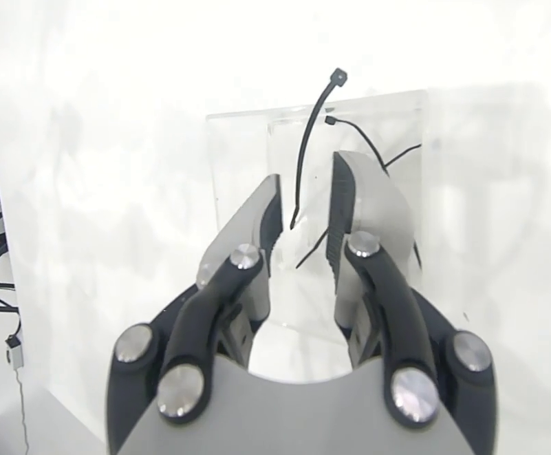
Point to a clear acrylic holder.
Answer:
(384, 109)

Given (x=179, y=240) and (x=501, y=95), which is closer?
(x=501, y=95)

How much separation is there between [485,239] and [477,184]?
0.075 ft

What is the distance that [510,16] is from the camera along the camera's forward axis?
0.093 meters

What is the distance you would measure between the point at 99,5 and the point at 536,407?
1.166 feet

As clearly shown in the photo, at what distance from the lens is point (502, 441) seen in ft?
0.466

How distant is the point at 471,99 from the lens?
0.108 meters

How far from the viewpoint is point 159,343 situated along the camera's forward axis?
7.7 centimetres

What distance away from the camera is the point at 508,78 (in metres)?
0.099

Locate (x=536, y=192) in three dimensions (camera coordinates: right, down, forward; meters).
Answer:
(0.098, -0.013, 0.106)

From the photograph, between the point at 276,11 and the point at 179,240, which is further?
the point at 179,240

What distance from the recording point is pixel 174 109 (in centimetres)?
20.3

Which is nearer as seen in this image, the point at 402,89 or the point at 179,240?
the point at 402,89

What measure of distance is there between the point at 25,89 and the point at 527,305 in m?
0.447

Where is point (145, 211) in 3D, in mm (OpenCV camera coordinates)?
(-101, -16, 251)

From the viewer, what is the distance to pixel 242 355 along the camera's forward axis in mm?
88

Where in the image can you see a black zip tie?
[304,145]

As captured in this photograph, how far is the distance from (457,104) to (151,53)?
0.199 m

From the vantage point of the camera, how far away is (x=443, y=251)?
0.132m
